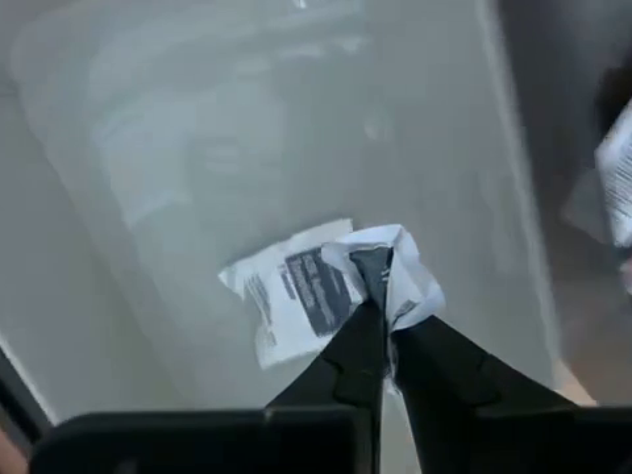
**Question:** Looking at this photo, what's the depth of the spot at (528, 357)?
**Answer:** about 0.187 m

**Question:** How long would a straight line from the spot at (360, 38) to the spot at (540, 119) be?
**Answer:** about 0.075 m

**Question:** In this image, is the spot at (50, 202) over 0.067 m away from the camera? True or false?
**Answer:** true

